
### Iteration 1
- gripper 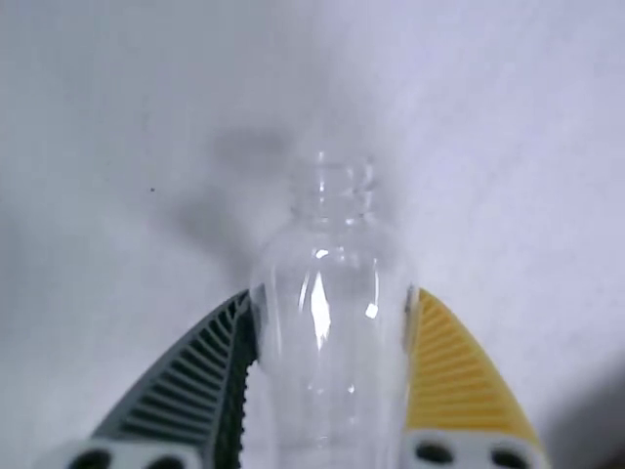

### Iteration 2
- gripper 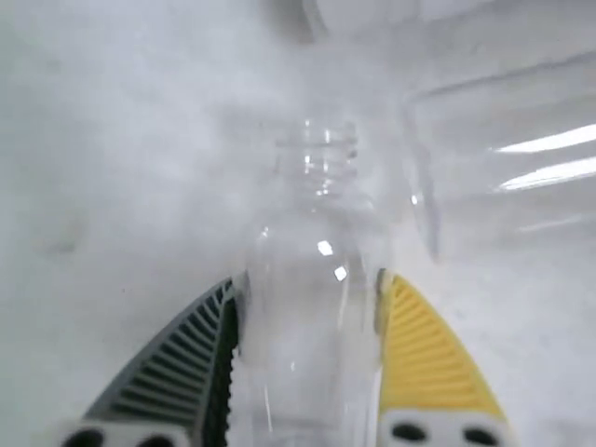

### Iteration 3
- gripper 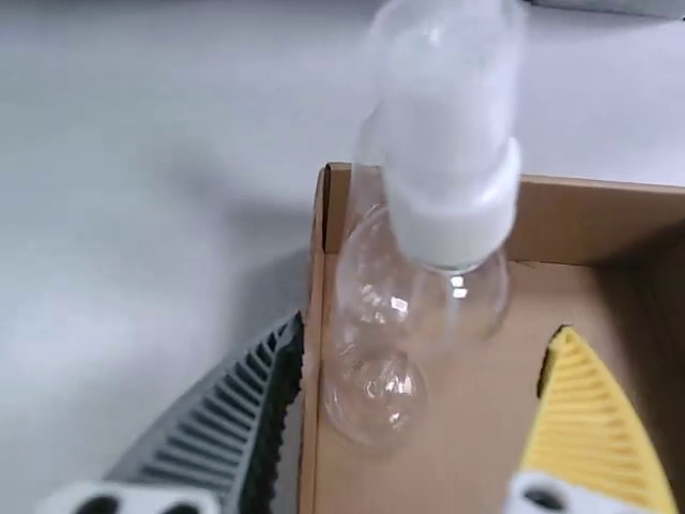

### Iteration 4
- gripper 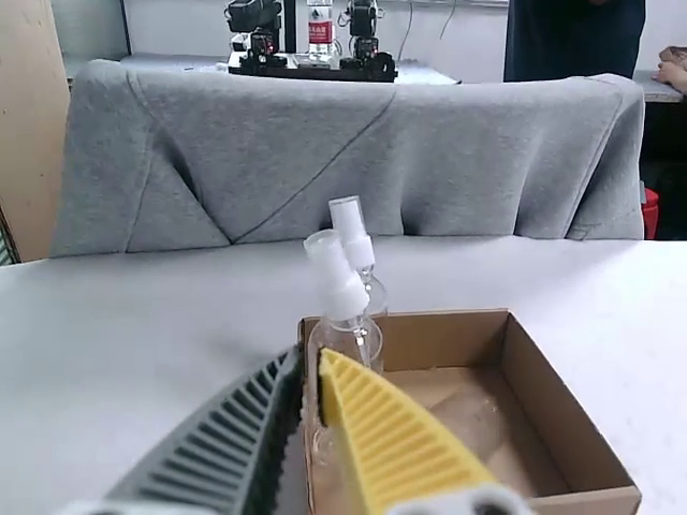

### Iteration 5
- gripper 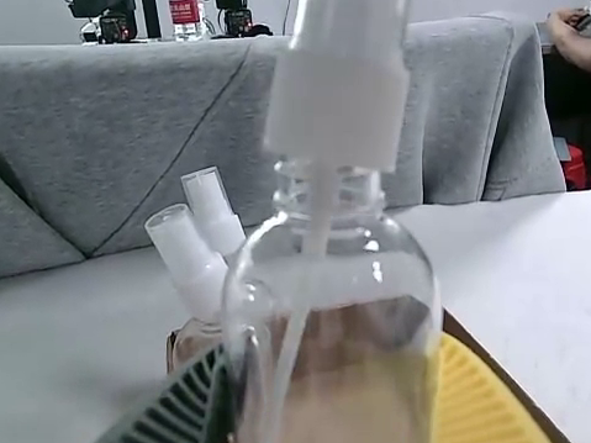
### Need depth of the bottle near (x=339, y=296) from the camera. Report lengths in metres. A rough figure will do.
around 0.09 m

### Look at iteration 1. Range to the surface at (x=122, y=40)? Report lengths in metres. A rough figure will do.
around 0.11 m

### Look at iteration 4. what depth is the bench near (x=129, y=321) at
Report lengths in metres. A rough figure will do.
around 0.40 m

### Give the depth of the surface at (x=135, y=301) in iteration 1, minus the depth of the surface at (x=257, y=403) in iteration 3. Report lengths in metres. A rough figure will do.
0.03 m

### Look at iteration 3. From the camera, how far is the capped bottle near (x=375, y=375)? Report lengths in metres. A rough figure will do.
around 0.19 m

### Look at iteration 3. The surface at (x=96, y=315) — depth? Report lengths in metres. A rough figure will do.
around 0.20 m

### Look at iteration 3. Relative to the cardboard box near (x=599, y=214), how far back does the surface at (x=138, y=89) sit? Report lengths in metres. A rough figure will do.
around 0.08 m

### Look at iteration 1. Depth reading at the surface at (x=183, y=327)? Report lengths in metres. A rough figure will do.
around 0.14 m

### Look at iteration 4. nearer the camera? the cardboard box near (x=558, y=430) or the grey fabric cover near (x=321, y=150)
the cardboard box

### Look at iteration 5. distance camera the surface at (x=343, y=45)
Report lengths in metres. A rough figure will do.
around 0.08 m

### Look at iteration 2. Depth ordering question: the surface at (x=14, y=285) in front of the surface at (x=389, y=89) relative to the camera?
no

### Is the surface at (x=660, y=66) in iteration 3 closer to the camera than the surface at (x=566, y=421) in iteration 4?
no

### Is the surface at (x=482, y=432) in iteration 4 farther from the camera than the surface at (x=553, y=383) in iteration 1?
yes

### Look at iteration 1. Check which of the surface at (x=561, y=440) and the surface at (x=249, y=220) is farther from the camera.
the surface at (x=561, y=440)

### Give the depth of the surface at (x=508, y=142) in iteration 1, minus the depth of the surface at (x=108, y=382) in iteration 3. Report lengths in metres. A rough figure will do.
-0.06 m

